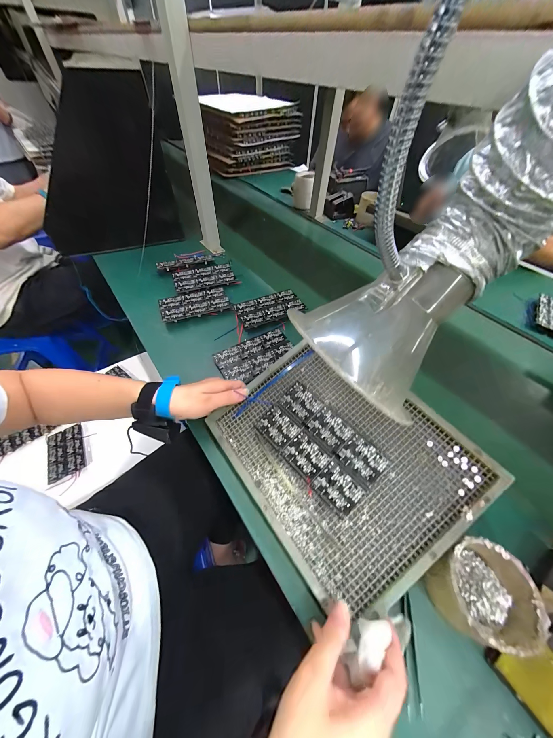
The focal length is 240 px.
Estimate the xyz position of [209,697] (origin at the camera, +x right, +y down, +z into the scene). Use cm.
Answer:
(-8.5, 41.7, 30.1)

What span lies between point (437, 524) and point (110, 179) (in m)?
0.91

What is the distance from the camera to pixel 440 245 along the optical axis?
19.5 centimetres

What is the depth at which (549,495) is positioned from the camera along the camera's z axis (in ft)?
1.16

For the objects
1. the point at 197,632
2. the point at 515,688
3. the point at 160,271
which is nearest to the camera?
the point at 515,688

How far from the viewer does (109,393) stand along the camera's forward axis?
0.34m

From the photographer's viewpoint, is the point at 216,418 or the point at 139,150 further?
the point at 139,150

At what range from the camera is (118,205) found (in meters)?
0.64

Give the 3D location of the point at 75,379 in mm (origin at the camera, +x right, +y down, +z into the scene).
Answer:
(-294, 15, 347)

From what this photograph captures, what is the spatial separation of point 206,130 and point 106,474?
1.49 metres

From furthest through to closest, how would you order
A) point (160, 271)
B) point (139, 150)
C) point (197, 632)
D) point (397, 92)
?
point (397, 92), point (160, 271), point (139, 150), point (197, 632)

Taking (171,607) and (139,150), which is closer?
(171,607)

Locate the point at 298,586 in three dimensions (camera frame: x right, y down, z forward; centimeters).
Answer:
(2.6, 25.7, 28.1)

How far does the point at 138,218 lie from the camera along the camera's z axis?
66.4cm

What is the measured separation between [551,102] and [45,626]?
0.47 metres

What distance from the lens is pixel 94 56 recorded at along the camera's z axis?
74.5 centimetres

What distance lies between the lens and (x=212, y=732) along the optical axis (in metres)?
0.28

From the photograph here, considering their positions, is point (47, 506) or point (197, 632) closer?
point (47, 506)

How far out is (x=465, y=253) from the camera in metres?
0.19

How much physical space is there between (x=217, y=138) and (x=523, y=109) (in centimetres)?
134.4

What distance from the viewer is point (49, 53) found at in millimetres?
1112

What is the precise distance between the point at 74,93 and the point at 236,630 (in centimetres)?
98.0

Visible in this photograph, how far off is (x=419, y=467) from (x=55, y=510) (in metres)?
0.40
